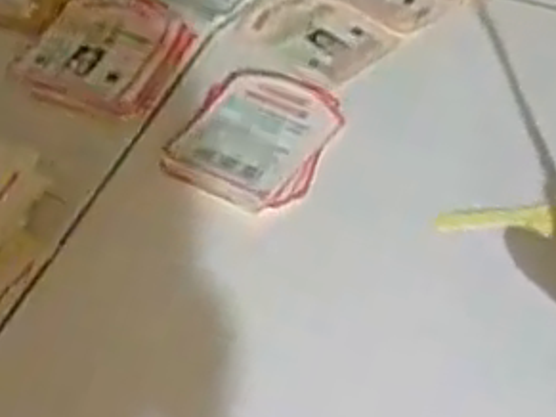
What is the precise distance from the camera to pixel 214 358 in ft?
1.43

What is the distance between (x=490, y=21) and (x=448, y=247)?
6.19 inches

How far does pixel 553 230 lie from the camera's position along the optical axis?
1.593 feet

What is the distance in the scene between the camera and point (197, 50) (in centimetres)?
56.0

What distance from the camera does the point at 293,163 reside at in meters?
0.51

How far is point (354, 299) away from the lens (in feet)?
1.59

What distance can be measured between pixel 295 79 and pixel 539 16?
0.454 ft

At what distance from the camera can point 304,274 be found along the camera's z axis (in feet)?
1.60

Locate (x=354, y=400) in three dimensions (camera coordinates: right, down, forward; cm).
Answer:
(3.3, 8.2, 48.2)

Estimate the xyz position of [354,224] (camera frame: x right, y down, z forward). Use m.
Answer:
(0.033, 0.007, 0.493)

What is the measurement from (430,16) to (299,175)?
0.434ft

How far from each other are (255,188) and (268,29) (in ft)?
0.37

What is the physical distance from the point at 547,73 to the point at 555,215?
0.10 metres

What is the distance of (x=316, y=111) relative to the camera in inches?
20.84

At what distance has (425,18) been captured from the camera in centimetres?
58.1

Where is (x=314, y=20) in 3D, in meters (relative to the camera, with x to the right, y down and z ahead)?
(0.019, -0.094, 0.578)

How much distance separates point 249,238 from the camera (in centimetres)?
48.5
